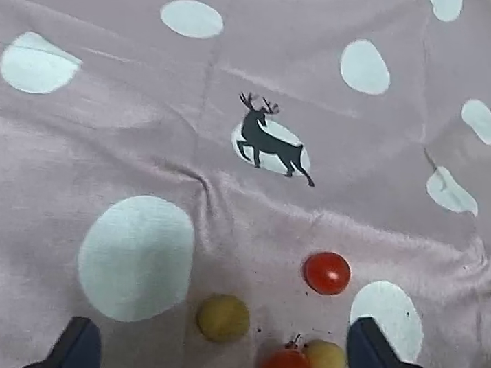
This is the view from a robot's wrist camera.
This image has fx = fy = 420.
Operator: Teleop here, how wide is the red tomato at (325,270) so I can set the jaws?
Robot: 3.1 cm
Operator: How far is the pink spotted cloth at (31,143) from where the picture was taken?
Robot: 24.0 cm
